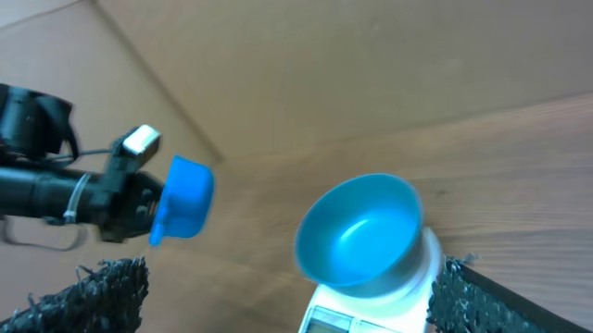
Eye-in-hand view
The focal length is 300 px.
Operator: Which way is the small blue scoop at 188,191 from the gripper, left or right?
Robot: left
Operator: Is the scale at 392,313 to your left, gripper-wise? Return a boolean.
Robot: false
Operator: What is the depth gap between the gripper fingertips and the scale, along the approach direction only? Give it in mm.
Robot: ~170 millimetres
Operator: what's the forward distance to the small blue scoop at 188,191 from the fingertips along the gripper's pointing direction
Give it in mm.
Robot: ~195 millimetres
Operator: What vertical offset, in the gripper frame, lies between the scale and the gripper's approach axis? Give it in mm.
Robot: down by 225 millimetres
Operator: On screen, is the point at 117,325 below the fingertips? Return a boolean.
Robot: true
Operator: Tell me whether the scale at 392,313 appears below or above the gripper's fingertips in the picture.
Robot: below
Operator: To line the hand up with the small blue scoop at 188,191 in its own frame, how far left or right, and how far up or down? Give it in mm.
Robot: left by 108 millimetres, then down by 80 millimetres
